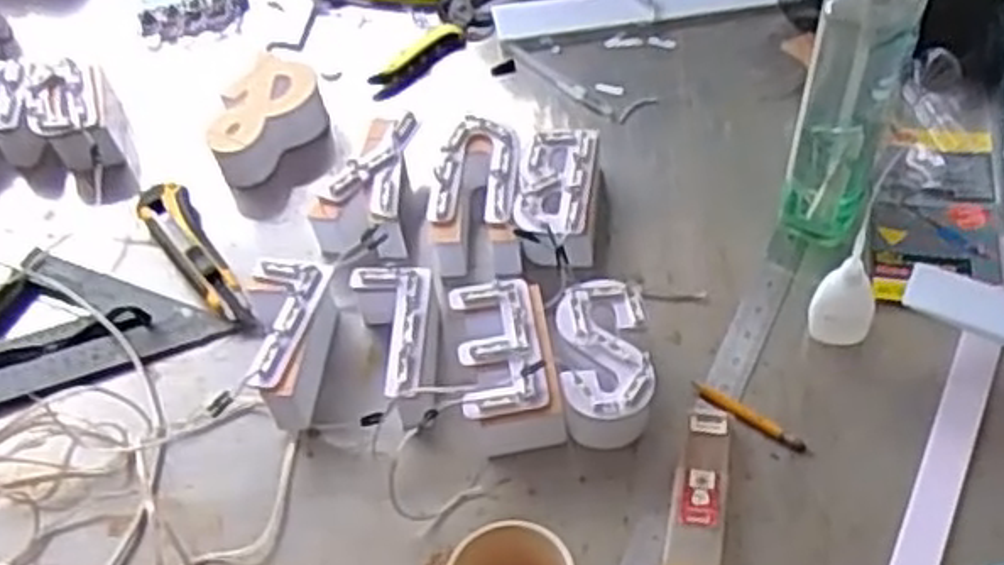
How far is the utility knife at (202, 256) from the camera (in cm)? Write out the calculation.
Opposite edges: (155, 184), (235, 326)
Actual span across the line of sight: about 12.6 cm
Apparent span = sqrt((235 - 155)^2 + (326 - 184)^2) = 163 px
Focal length: about 1060 px
Depth = focal length * actual span / apparent span = 1060 * 12.6 / 163 = 81.9 cm
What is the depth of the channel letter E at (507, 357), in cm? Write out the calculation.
Opposite edges: (488, 282), (520, 453)
Actual span across the line of sight: about 12.1 cm
Apparent span = sqrt((520 - 488)^2 + (453 - 282)^2) = 174 px
Depth = focal length * actual span / apparent span = 1060 * 12.1 / 174 = 73.7 cm
